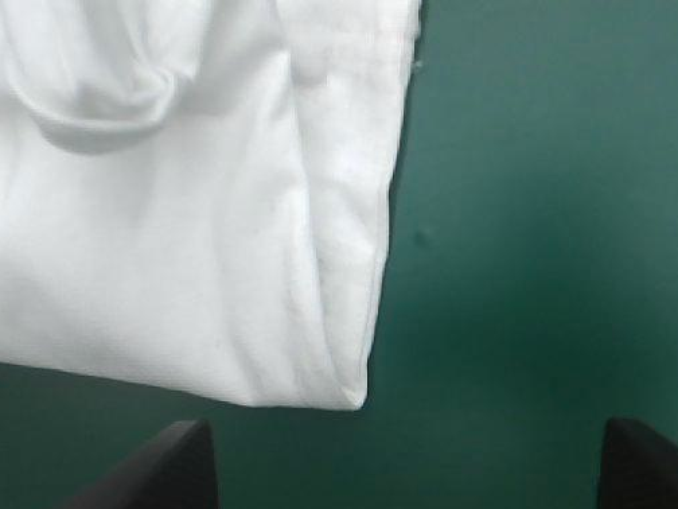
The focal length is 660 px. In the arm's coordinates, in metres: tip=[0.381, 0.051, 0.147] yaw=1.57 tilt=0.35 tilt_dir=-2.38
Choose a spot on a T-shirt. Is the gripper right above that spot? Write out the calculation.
T-shirt: at (167, 229)
Where the gripper would land: (459, 376)
Offset right in the picture ≈ -0.084 m
Offset up in the picture ≈ 0.040 m
Picture right, in the arm's axes = (cos(yaw), sin(yaw)) = (cos(1.57), sin(1.57)) = (0.001, 1.000)
Picture up, in the arm's axes = (-sin(yaw), cos(yaw)) = (-1.000, 0.001)
Move = offset right * picture right + offset up * picture up = -0.084 * (0.001, 1.000) + 0.040 * (-1.000, 0.001) = (-0.040, -0.084) m
New position = tip + move = (0.381, 0.051) + (-0.040, -0.084) = (0.341, -0.033) m
Distance to move = sqrt((-0.040)^2 + (-0.084)^2) = 0.093 m
Lined up (within 0.02 m)? 0.093 >= 0.02, so no
